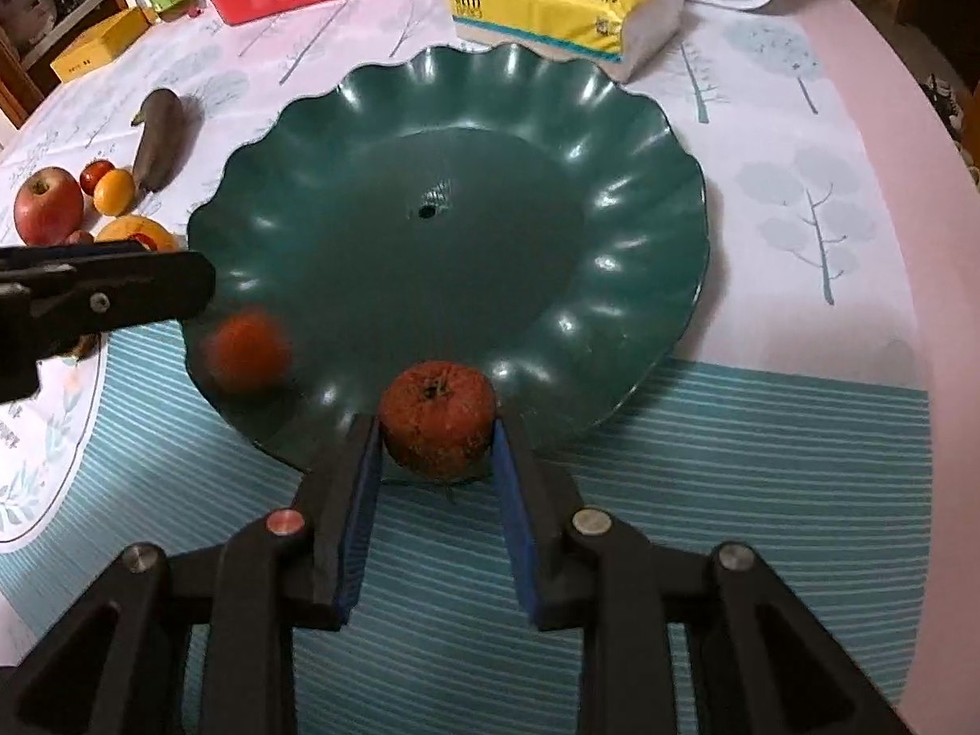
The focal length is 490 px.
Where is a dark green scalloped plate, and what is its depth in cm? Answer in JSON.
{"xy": [514, 167], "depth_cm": 22.5}
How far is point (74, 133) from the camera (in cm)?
43.5
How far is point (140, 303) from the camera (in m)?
0.107
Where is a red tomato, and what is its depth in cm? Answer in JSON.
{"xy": [244, 352], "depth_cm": 16.6}
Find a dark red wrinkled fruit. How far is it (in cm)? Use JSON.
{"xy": [437, 419], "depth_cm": 10.9}
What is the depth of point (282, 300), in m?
0.214
